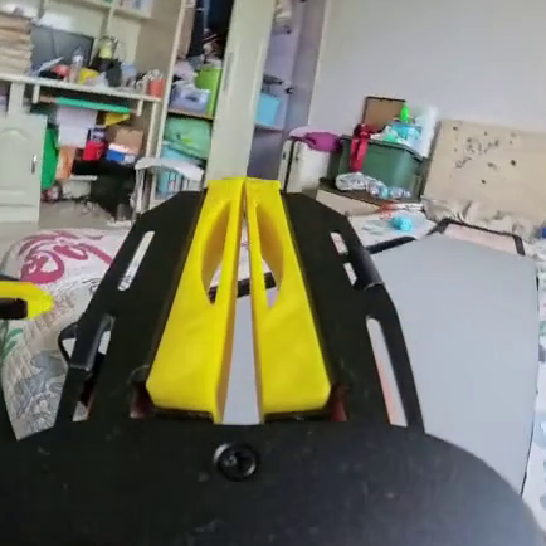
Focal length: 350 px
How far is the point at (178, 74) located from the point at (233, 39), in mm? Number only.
690

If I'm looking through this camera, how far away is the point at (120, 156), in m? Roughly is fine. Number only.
2.84

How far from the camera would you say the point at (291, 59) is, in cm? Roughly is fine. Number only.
369

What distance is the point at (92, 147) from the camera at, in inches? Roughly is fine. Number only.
114

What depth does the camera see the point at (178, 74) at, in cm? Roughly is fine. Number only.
292

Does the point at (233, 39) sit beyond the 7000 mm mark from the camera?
no

